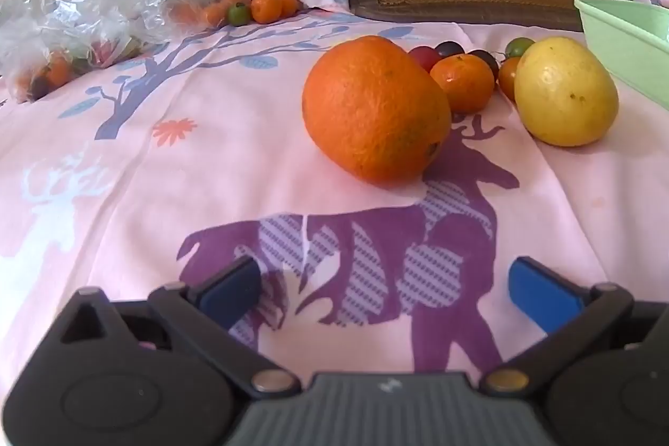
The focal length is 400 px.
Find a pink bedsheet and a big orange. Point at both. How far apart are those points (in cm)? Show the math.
Pink bedsheet: pixel (172, 163), depth ≈ 20.6 cm
Big orange: pixel (375, 113), depth ≈ 15.4 cm
Offset in the image plane ≈ 12.3 cm
Depth offset = 20.6 - 15.4 = 5.2 cm
Total distance = sqrt(offset in the image plane^2 + depth offset^2) = sqrt(12.3^2 + 5.2^2) = 13.4 cm
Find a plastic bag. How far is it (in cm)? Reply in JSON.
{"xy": [95, 2], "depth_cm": 33.8}
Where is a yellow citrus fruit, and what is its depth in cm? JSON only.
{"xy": [567, 103], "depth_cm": 18.4}
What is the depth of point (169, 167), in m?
0.203
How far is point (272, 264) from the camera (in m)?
0.155
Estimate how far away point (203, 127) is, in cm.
23.4
